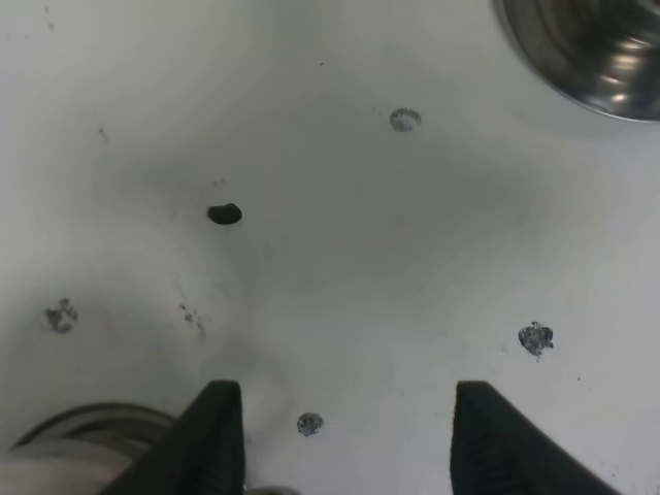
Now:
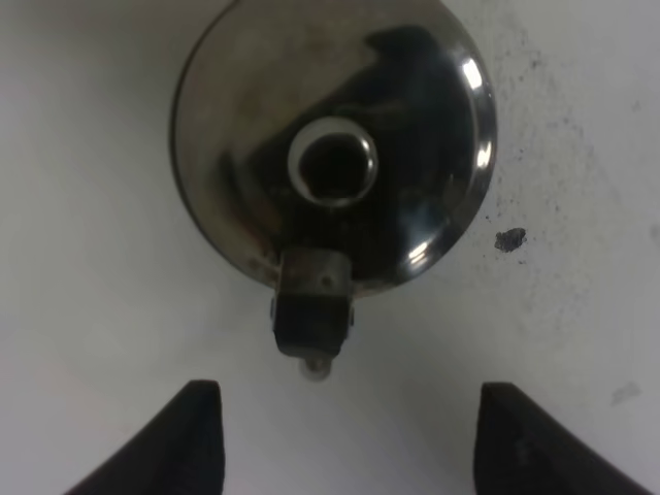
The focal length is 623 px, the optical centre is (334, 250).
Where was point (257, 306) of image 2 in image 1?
out of view
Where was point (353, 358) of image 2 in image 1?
out of view
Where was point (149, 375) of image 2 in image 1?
out of view
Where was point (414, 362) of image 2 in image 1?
out of view
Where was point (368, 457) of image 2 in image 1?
out of view
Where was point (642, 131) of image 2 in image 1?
out of view
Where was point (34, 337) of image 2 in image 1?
out of view
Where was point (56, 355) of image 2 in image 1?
out of view
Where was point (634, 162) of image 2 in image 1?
out of view
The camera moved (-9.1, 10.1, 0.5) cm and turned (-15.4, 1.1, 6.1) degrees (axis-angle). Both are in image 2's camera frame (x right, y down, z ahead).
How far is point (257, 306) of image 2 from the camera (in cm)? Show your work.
In image 1: out of view, so can't triangulate
Depth by eye ≈ 24.6 cm
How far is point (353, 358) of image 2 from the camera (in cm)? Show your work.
In image 1: out of view, so can't triangulate
Depth by eye ≈ 25.0 cm
